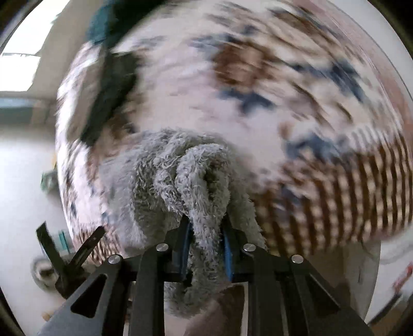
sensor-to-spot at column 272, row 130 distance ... 24.0 cm
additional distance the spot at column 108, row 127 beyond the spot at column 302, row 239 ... 23.4 cm
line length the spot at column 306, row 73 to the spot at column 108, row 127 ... 56.8 cm
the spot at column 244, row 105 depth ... 25.9 cm
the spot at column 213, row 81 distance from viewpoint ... 28.5 cm
